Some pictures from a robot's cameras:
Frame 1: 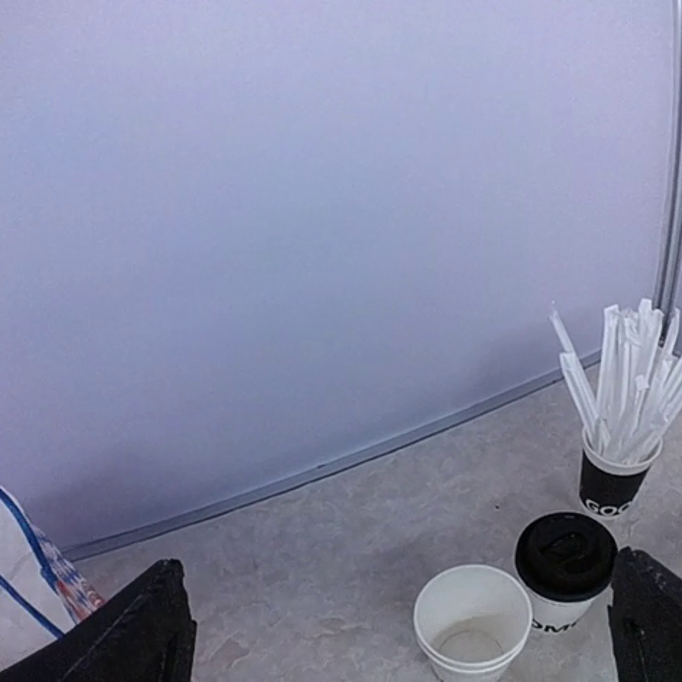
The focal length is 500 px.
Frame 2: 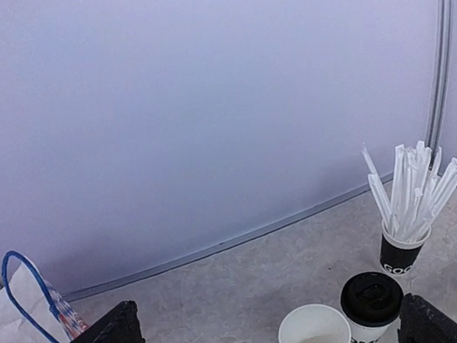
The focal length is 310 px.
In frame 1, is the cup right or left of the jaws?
Right.
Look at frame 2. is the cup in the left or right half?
Right.
